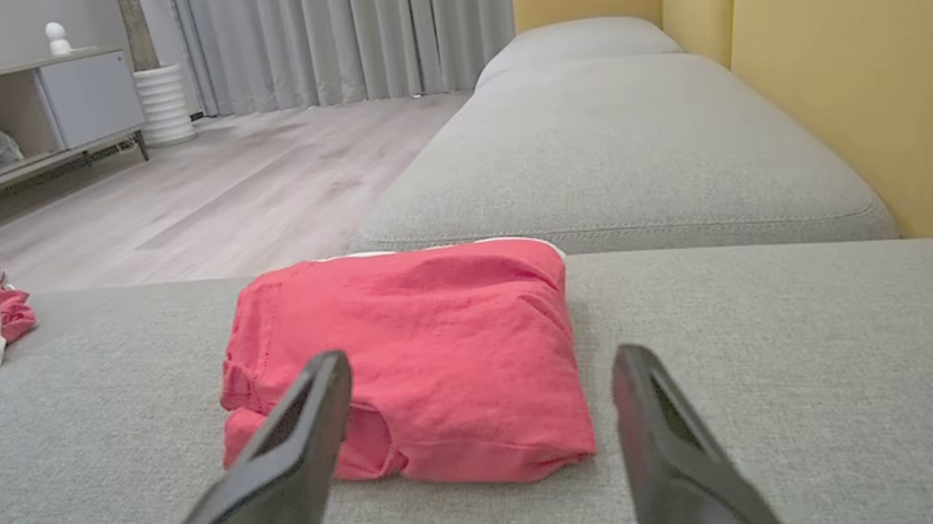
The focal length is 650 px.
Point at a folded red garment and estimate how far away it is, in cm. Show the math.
Location: (419, 357)
Endpoints: (223, 379), (575, 356)
Span in pixels = √((575 - 223)² + (379 - 356)²) = 353 px
Real span ≈ 15.1 cm
Depth = focal length · real span / span in pixels = 650 · 15.1 / 353 = 27.8 cm
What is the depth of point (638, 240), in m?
0.617
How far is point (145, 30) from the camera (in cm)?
313.9
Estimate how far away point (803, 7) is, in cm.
96.0
